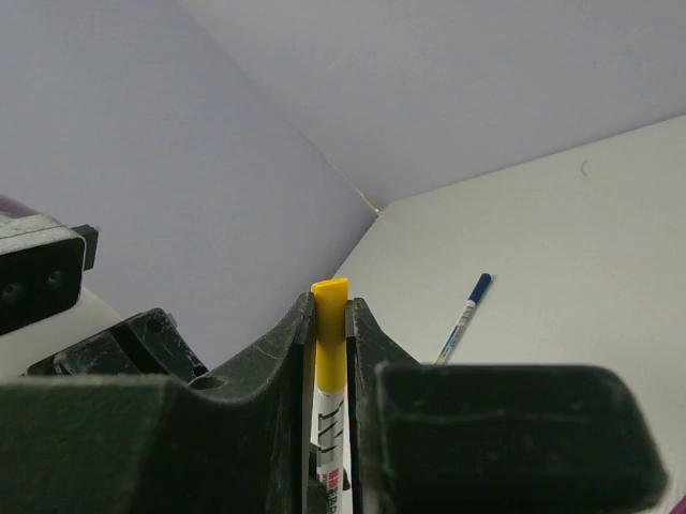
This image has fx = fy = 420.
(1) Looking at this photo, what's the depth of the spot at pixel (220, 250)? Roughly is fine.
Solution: Looks like 0.83 metres.
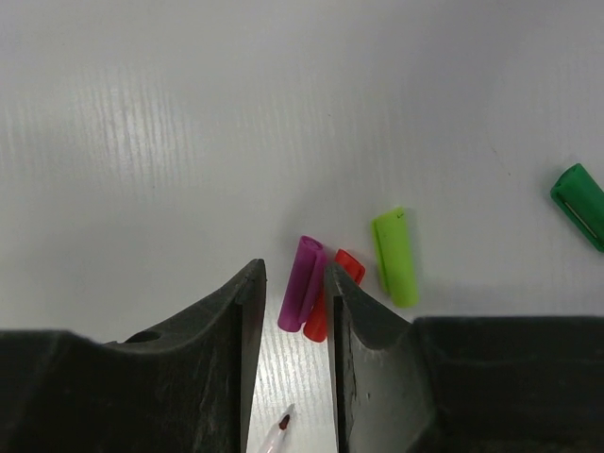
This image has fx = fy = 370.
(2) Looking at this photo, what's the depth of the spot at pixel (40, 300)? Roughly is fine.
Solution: Looks like 0.19 metres.
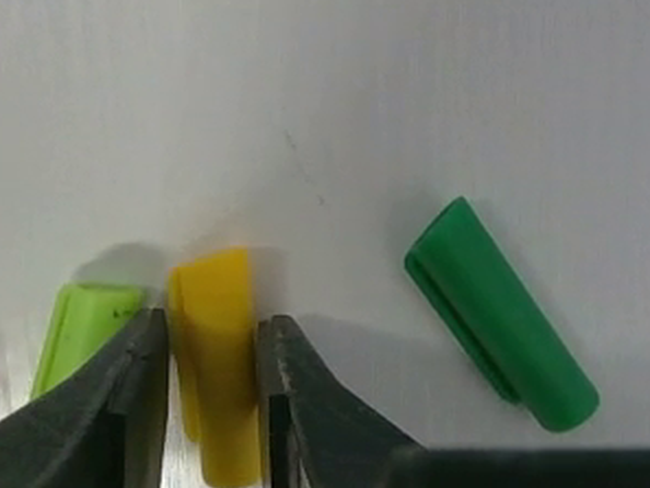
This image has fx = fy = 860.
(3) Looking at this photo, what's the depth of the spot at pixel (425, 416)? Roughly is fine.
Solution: Looks like 0.15 metres.
